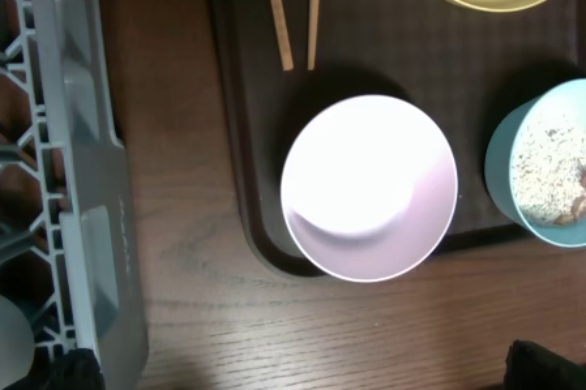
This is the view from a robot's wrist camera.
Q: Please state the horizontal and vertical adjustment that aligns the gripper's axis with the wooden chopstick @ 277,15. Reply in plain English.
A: It's 0.013 m left and 0.070 m up.
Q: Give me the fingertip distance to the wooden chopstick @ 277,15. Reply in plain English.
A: Around 0.259 m to the wooden chopstick @ 277,15.
